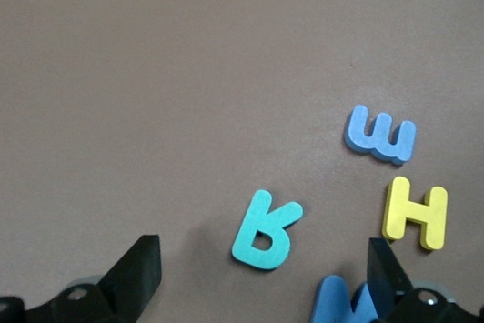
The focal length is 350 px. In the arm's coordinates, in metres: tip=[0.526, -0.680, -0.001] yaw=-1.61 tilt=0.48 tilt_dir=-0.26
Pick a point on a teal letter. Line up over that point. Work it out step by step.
Teal letter: at (258, 220)
Where the gripper would land: (264, 255)
Offset right in the image ≈ -0.003 m
Offset up in the image ≈ 0.016 m
Image right, in the arm's axes = (cos(yaw), sin(yaw)) = (cos(-1.61), sin(-1.61)) = (-0.039, -0.999)
Image up, in the arm's axes = (-sin(yaw), cos(yaw)) = (0.999, -0.039)
Move = offset right · image right + offset up · image up = -0.003 · (-0.039, -0.999) + 0.016 · (0.999, -0.039) = (0.016, 0.002) m
Goal = tip + move = (0.526, -0.680) + (0.016, 0.002) = (0.542, -0.678) m
Length of the move = √(0.016² + 0.002²) = 0.016 m
Lined up before moving (within 0.02 m)? 0.016 < 0.02, so yes
